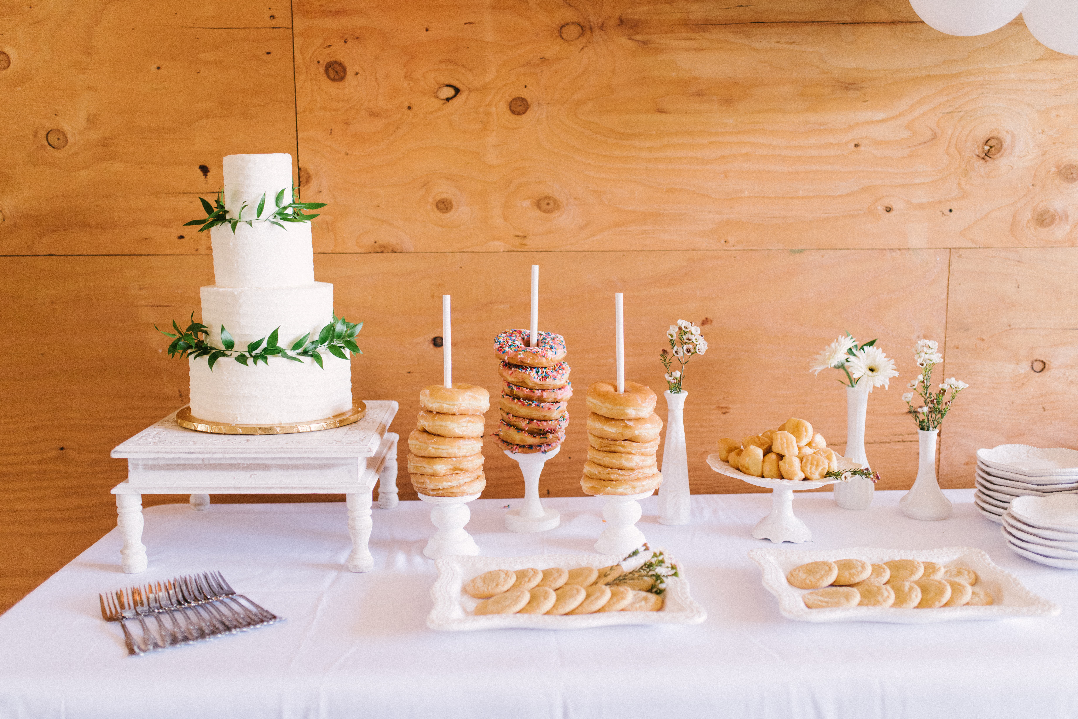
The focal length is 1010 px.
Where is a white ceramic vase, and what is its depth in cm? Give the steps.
Position in the image: (675, 465)
Opposite edges: (674, 524), (675, 392)
Span in the image = sqrt((675 - 674)^2 + (524 - 392)^2) = 132 px
Real span ≈ 20.3 cm
Depth = focal length * real span / span in the image = 1010 * 20.3 / 132 = 155.3 cm
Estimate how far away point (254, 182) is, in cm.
140.9
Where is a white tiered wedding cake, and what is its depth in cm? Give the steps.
Position in the image: (264, 307)
Opposite edges: (256, 156), (273, 424)
Span in the image = sqrt((273 - 256)^2 + (424 - 156)^2) = 269 px
Real span ≈ 37.7 cm
Depth = focal length * real span / span in the image = 1010 * 37.7 / 269 = 141.6 cm
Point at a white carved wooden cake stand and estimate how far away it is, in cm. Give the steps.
Position in the image: (261, 471)
Opposite edges: (112, 488), (395, 462)
Span in the image = sqrt((395 - 112)^2 + (488 - 462)^2) = 284 px
Real span ≈ 38.5 cm
Depth = focal length * real span / span in the image = 1010 * 38.5 / 284 = 136.9 cm
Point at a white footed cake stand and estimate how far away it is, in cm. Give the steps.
Position in the image: (778, 503)
Opposite edges: (714, 454), (811, 535)
Span in the image = sqrt((811 - 714)^2 + (535 - 454)^2) = 126 px
Real span ≈ 18.5 cm
Depth = focal length * real span / span in the image = 1010 * 18.5 / 126 = 148.3 cm
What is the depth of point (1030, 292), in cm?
175.8
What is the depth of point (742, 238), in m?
1.720
